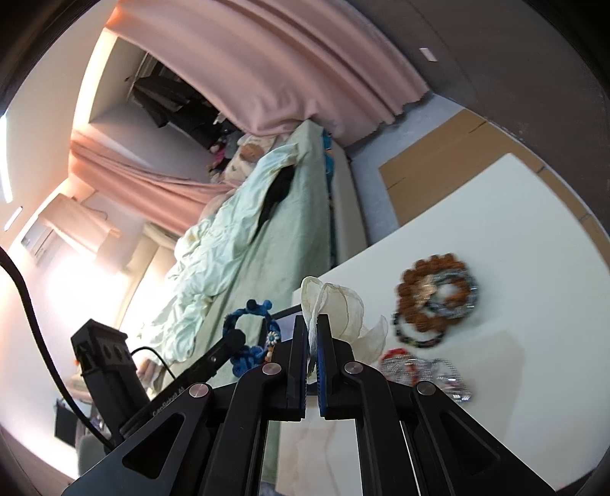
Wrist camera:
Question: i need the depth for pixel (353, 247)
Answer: Depth: 762mm.

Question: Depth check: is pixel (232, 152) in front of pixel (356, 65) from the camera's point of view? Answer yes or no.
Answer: no

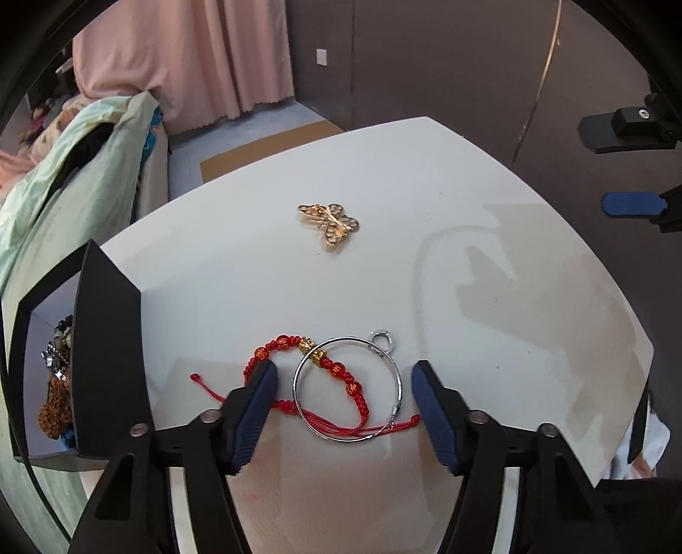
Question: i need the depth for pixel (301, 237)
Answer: Depth: 162mm.

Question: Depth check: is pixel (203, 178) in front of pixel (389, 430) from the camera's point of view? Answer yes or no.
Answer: no

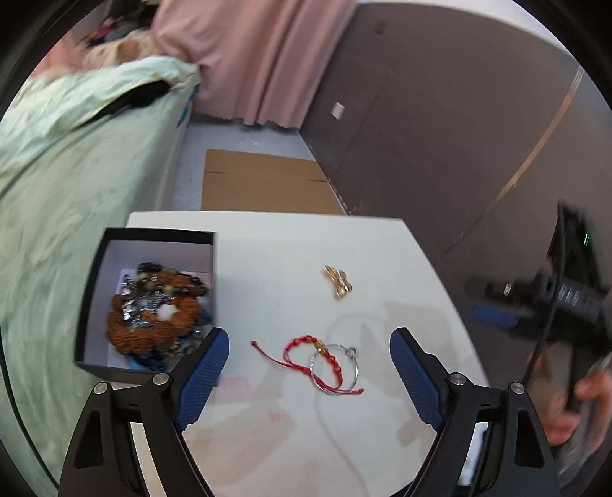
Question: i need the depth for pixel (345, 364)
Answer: Depth: 215mm.

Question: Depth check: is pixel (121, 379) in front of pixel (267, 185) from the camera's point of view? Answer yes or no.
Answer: yes

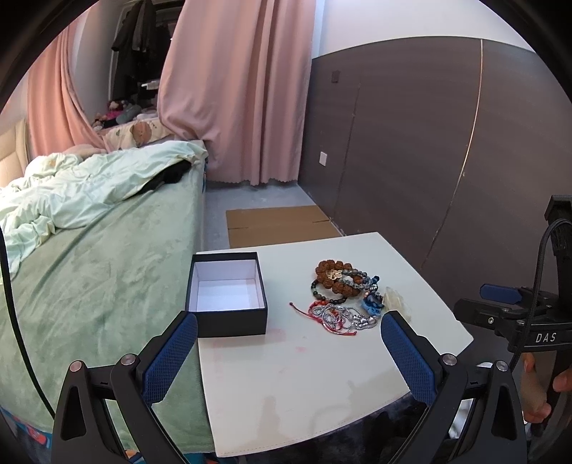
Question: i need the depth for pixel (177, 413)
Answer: Depth: 178mm.

